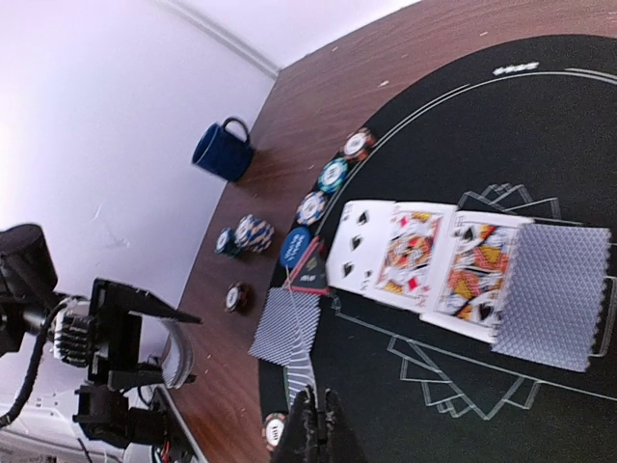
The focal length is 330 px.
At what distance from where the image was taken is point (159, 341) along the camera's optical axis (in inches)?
24.58

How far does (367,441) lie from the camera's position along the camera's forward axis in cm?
20.5

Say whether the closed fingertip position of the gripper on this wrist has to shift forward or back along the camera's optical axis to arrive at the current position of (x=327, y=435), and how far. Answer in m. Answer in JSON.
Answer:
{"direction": "back", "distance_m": 0.025}

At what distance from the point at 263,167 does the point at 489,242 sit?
399mm

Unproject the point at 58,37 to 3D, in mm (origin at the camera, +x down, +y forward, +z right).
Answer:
(-385, 438, -512)

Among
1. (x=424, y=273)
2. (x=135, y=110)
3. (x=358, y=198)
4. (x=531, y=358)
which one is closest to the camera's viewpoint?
(x=531, y=358)

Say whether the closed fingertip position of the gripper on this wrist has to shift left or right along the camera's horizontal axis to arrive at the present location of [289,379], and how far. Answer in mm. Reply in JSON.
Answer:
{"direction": "left", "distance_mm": 24}

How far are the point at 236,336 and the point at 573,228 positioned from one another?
0.37 meters

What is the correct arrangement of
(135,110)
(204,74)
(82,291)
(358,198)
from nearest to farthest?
(358,198) < (82,291) < (135,110) < (204,74)

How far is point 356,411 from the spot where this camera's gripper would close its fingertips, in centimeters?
16.1

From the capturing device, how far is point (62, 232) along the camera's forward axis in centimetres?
50.1

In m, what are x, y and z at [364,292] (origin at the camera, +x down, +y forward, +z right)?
(0.053, 0.268, 0.043)

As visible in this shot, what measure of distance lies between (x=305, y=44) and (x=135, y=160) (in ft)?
1.39

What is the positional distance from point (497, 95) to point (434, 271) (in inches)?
6.46

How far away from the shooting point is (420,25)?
36.5 centimetres

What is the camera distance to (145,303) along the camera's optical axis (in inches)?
10.10

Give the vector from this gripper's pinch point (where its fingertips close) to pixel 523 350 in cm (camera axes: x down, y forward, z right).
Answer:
(1.7, 6.4, 12.3)

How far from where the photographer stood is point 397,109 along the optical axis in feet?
1.08

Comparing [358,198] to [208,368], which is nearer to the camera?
[358,198]

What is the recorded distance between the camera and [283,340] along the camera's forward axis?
314 mm

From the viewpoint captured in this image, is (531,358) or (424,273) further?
(424,273)

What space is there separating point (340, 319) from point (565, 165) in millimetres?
217

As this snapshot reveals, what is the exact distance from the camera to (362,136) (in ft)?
1.11

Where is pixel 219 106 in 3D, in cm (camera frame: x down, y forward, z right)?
(-27.1, 67.3, -20.8)

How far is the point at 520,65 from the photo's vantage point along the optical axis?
0.744ft

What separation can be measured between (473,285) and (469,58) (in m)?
0.23

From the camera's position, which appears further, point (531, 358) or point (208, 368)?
point (208, 368)
